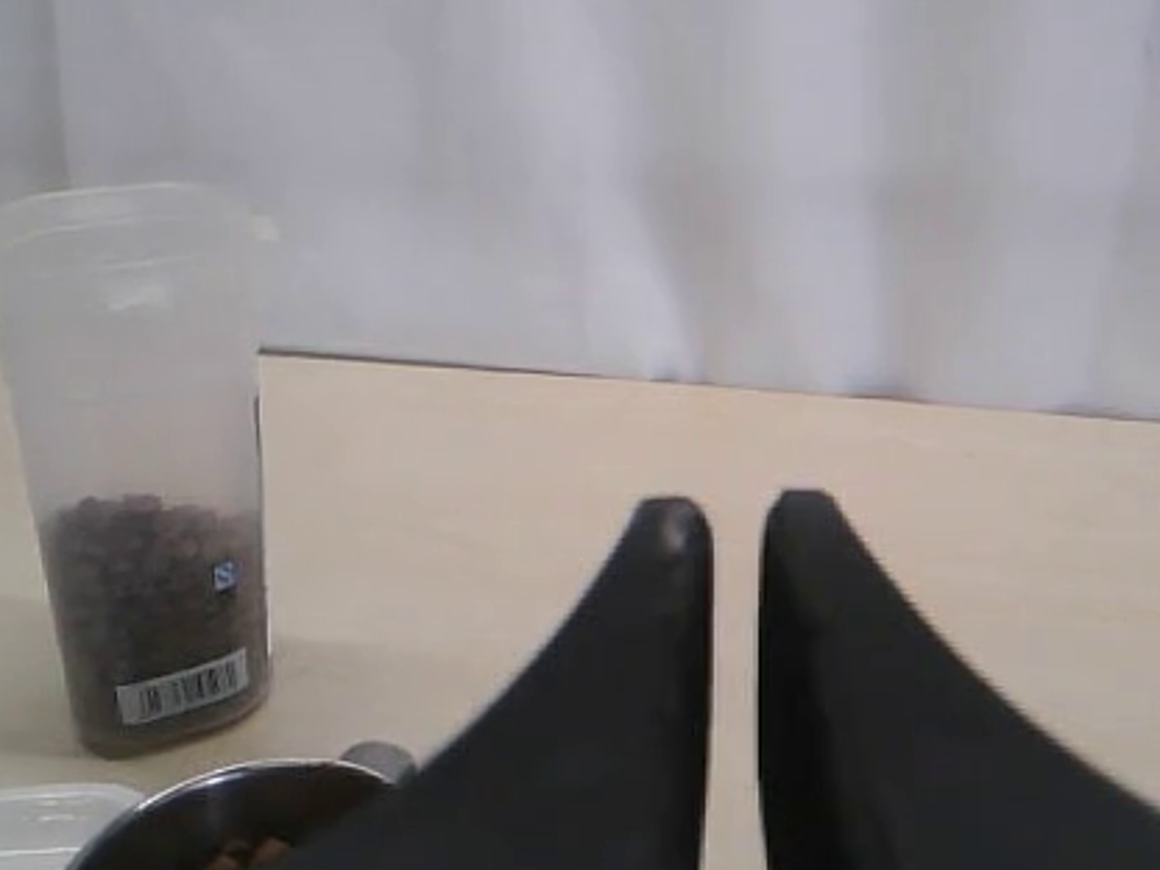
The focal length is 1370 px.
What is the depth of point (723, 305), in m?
0.681
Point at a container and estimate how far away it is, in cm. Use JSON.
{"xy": [118, 291], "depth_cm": 37.3}
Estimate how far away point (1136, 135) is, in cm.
62.4
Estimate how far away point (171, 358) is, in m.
0.388
